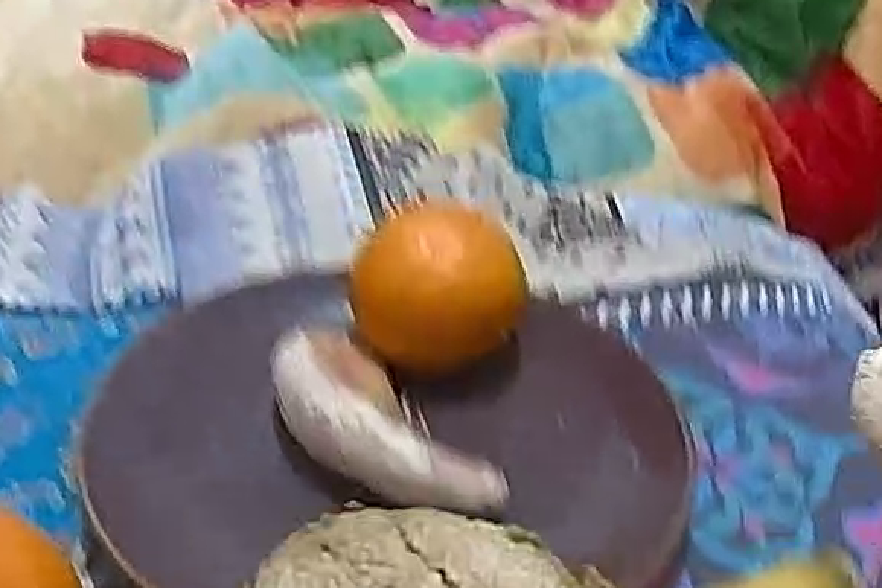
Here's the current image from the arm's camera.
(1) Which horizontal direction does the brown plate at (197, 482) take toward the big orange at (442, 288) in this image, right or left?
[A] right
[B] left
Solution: A
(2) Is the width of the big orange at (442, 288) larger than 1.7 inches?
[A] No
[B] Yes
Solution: B
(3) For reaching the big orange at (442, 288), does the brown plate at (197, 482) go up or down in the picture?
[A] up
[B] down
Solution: A
